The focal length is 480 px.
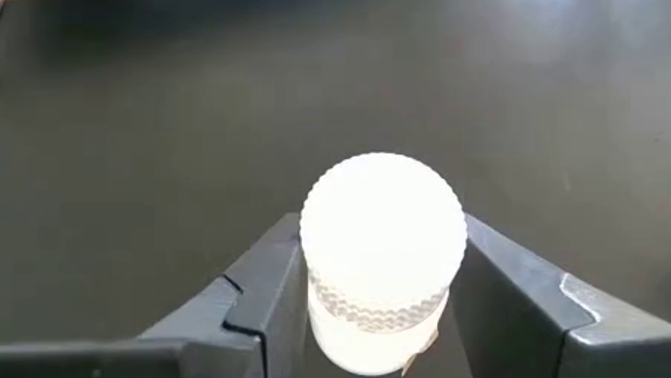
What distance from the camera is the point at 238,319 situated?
6.4 centimetres

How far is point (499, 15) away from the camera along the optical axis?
0.24 m

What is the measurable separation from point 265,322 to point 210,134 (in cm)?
17.8

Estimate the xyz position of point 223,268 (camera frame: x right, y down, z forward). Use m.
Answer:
(-0.043, 0.030, 0.189)

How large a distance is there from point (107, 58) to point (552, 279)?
278mm

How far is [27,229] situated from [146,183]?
0.06 metres

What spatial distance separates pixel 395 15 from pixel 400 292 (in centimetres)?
20.6

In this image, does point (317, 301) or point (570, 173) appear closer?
point (317, 301)

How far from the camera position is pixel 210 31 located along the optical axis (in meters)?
0.28

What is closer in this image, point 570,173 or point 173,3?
point 570,173

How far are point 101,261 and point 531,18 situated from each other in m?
0.23

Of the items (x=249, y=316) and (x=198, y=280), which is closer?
(x=249, y=316)

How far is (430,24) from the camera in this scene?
0.24 m

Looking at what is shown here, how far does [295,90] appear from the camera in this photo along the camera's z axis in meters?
0.24

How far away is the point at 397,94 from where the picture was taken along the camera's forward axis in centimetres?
22.3

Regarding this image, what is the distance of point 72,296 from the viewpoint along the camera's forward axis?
19.4cm

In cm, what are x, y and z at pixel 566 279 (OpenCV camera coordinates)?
(3.5, 1.4, 7.3)

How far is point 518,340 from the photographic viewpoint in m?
0.07

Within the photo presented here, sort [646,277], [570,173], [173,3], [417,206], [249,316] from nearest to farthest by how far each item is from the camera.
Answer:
[249,316] < [417,206] < [646,277] < [570,173] < [173,3]

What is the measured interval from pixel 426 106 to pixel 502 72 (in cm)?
4.0

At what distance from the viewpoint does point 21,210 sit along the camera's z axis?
0.736 feet

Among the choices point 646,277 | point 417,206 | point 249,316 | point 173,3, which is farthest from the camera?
point 173,3

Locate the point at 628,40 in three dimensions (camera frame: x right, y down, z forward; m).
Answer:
(0.136, -0.068, 0.216)
